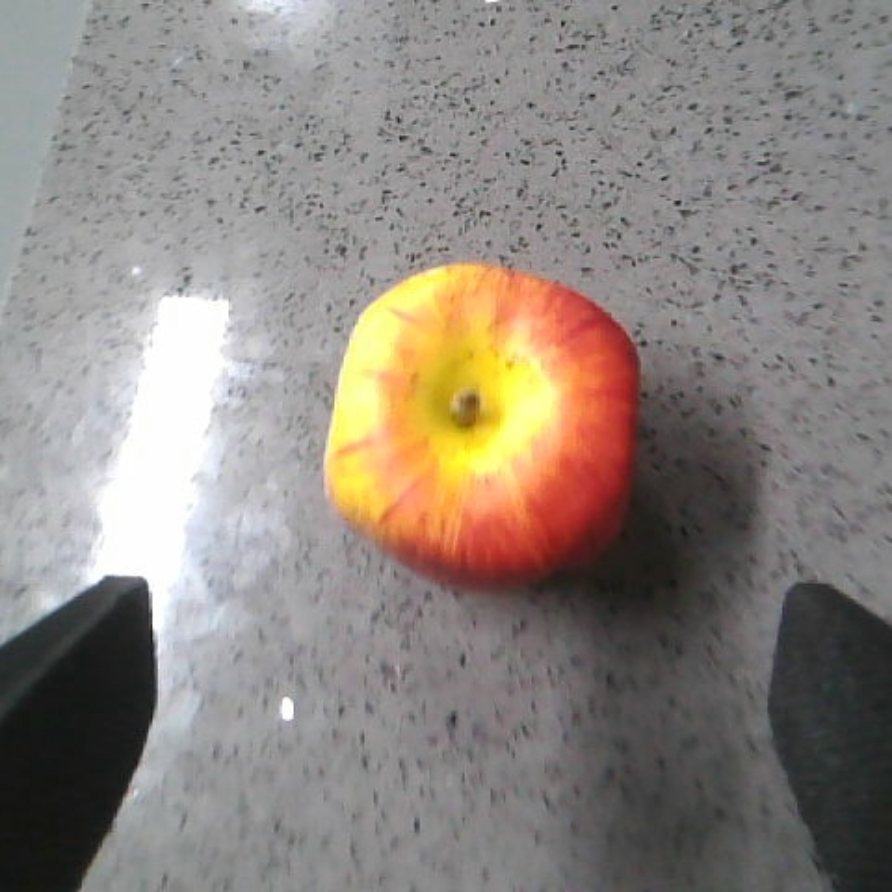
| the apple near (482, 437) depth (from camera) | 0.18m |
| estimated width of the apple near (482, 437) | 0.06m |
